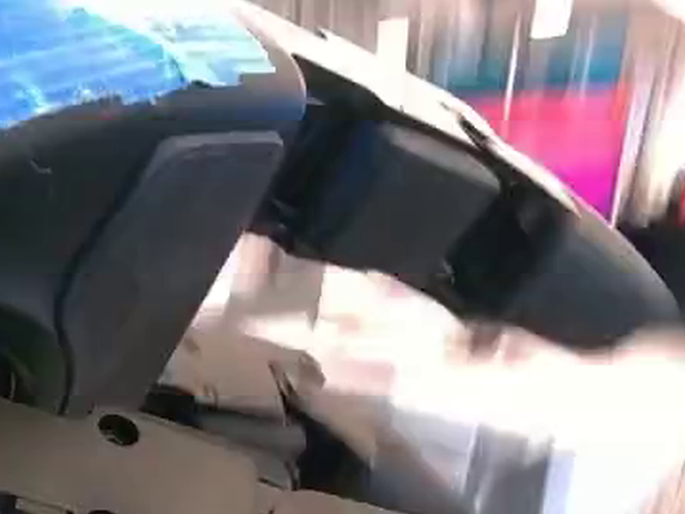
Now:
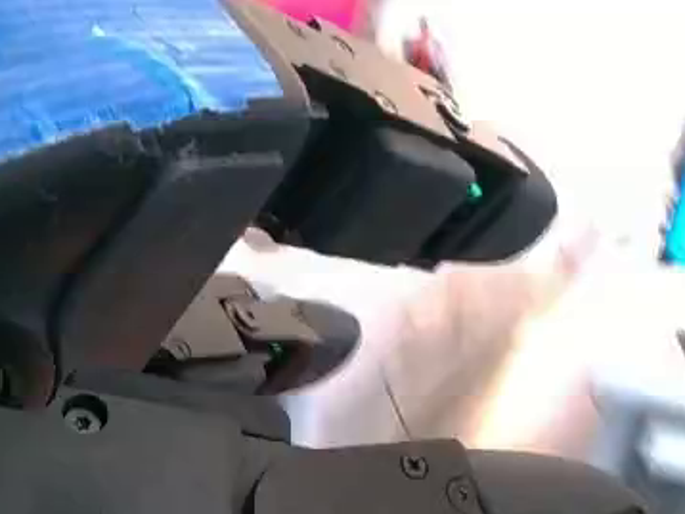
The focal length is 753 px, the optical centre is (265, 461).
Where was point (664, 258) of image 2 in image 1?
out of view
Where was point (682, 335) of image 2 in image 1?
out of view
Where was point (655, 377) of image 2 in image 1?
out of view
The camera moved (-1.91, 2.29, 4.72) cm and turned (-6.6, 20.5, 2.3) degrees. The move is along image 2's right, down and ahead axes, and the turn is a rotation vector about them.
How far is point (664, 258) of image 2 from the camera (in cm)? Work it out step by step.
Match in image 1: out of view, so can't triangulate
Depth ≈ 94.5 cm
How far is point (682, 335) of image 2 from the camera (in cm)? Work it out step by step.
Match in image 1: out of view, so can't triangulate
Depth ≈ 97.9 cm
